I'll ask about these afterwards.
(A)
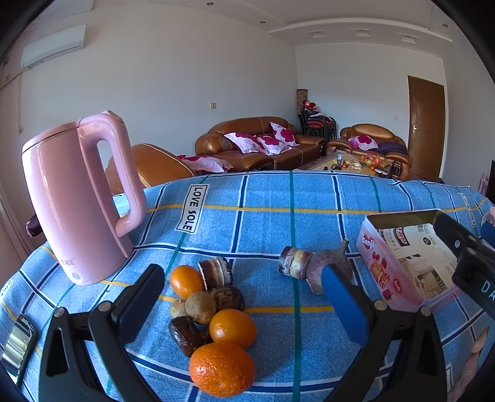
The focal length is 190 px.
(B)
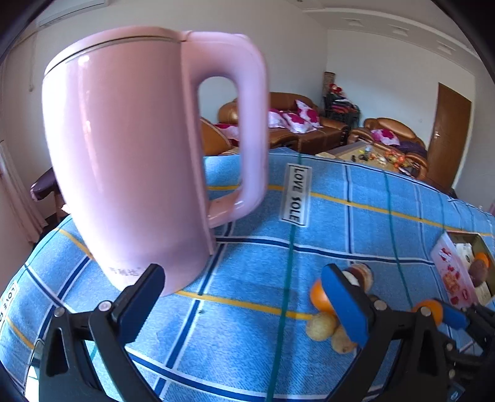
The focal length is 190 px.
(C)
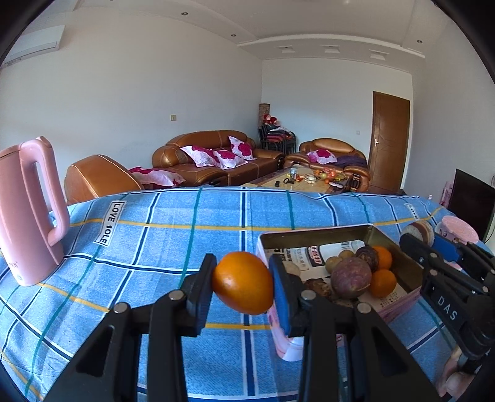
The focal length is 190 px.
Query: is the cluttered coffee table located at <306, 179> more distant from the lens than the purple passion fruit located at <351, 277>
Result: Yes
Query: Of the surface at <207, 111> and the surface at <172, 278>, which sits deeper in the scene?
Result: Measured from the camera, the farther of the surface at <207, 111> and the surface at <172, 278> is the surface at <207, 111>.
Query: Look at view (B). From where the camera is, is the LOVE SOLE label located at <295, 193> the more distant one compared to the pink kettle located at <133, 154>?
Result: Yes
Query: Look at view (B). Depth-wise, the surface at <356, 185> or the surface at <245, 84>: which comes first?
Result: Looking at the surface at <356, 185> and the surface at <245, 84>, what sits nearer the lens is the surface at <245, 84>.
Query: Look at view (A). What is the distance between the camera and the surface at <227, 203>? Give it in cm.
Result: Looking through the camera, the surface at <227, 203> is about 30.1 cm away.
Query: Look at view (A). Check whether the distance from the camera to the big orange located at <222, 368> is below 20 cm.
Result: Yes
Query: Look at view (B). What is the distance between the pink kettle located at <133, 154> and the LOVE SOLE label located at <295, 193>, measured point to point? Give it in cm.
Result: The distance of the pink kettle located at <133, 154> from the LOVE SOLE label located at <295, 193> is about 20.5 cm.
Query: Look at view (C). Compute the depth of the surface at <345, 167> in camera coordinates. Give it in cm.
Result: Along the camera's viewing axis, the surface at <345, 167> is 285.4 cm out.
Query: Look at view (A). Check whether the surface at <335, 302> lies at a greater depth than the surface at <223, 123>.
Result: No
